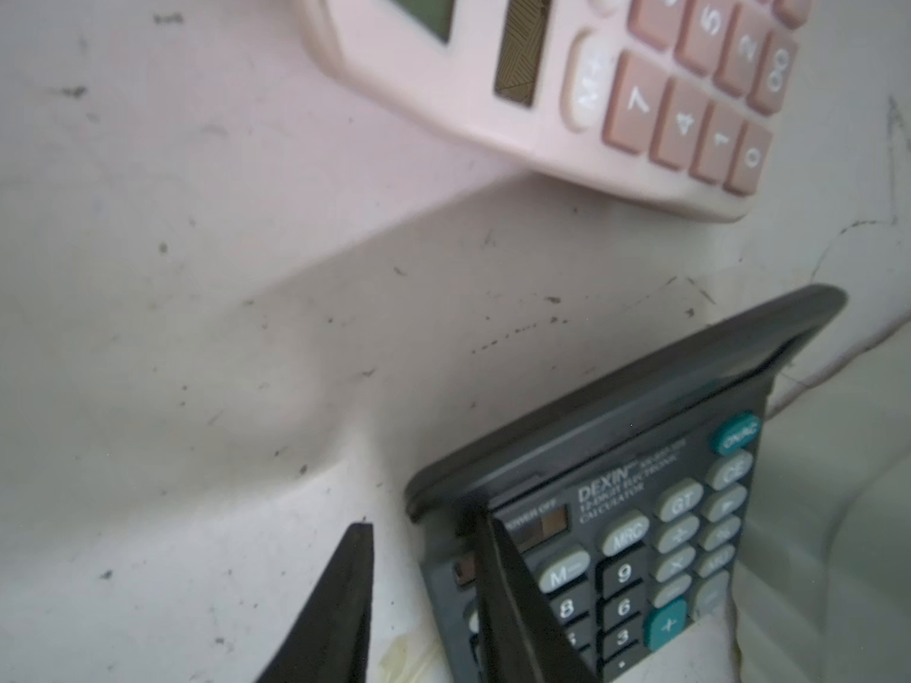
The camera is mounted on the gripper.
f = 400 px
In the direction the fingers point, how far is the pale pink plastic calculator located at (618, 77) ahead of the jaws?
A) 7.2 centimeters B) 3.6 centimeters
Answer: B
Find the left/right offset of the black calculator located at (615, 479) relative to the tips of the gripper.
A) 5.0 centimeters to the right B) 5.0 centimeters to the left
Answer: A
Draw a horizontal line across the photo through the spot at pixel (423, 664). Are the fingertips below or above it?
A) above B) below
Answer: A
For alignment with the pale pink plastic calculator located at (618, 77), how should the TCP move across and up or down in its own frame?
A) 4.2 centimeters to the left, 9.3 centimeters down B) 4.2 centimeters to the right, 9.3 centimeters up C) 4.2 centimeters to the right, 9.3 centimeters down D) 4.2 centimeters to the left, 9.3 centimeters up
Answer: B
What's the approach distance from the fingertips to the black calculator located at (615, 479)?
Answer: 1.3 centimeters
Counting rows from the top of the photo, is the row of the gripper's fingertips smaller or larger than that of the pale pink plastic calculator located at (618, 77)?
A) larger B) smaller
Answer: A
